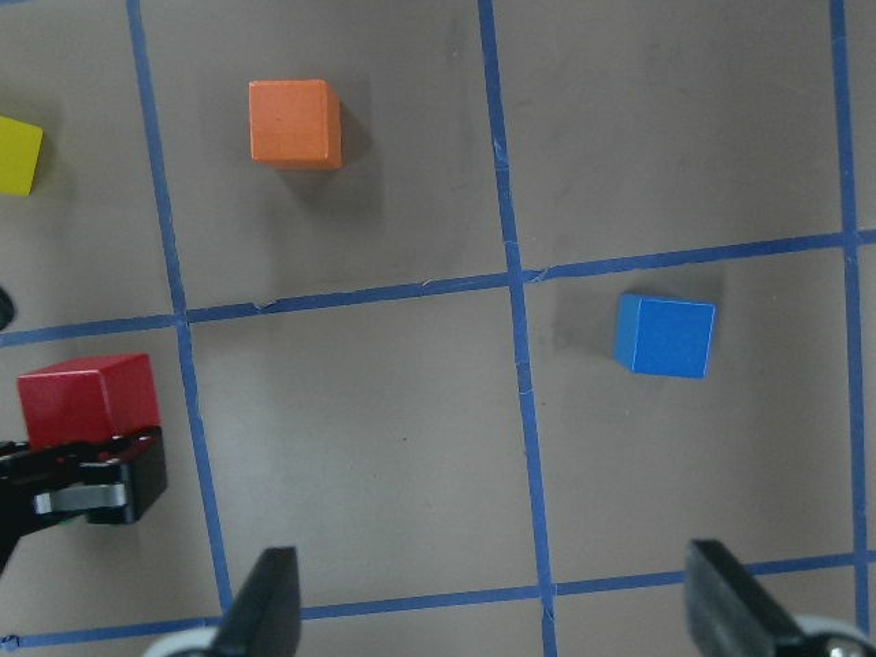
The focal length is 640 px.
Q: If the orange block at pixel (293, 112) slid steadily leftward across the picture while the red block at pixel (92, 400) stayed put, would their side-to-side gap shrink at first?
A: yes
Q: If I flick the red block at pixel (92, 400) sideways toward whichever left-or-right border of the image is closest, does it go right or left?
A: left
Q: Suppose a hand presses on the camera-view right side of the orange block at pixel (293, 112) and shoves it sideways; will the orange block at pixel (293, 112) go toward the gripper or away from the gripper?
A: away from the gripper
